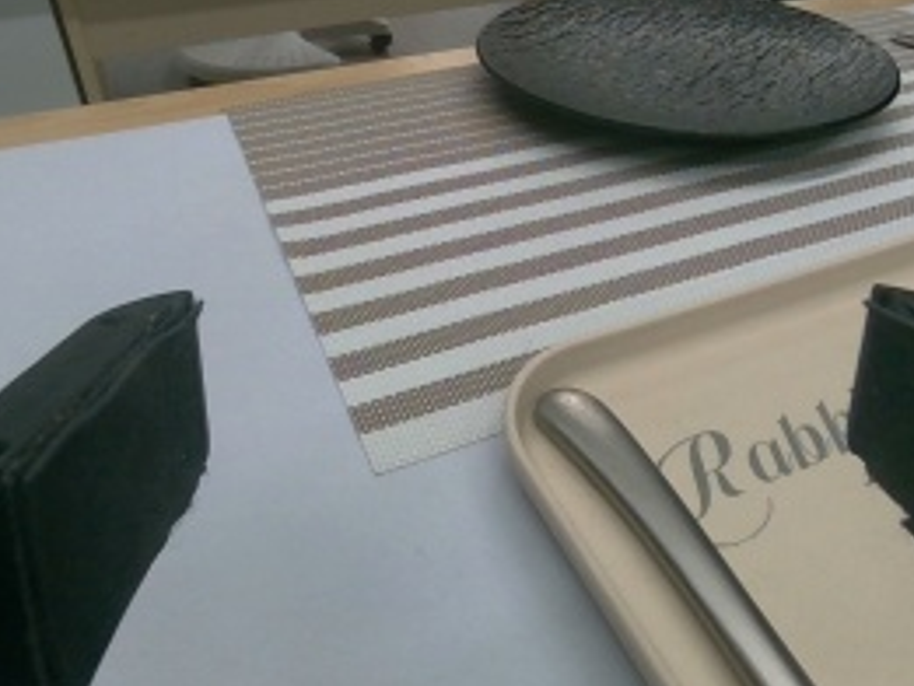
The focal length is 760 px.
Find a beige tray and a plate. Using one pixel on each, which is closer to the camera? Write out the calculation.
Beige tray: pixel (730, 376), depth ≈ 22.2 cm
Plate: pixel (698, 64), depth ≈ 40.9 cm
Comparison: 22.2 < 40.9
Closer: beige tray
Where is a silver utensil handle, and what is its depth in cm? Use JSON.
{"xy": [579, 425], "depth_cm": 19.8}
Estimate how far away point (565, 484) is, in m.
0.189
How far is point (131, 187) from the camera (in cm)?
32.1
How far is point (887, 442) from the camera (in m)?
0.090
